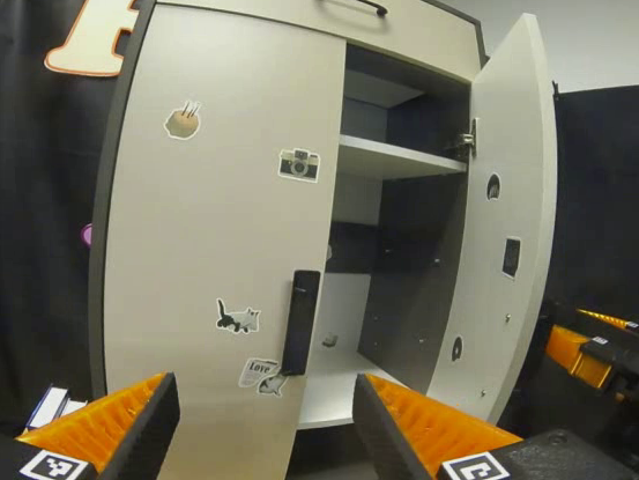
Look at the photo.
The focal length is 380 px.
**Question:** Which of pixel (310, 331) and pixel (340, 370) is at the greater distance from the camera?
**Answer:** pixel (340, 370)

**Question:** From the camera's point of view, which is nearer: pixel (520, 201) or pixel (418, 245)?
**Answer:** pixel (520, 201)

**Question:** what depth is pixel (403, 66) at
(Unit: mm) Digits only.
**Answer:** 486

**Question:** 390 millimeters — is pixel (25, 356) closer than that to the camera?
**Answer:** No

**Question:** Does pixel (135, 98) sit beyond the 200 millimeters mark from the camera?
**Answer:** Yes

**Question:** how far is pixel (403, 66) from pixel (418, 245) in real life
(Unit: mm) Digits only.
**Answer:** 332

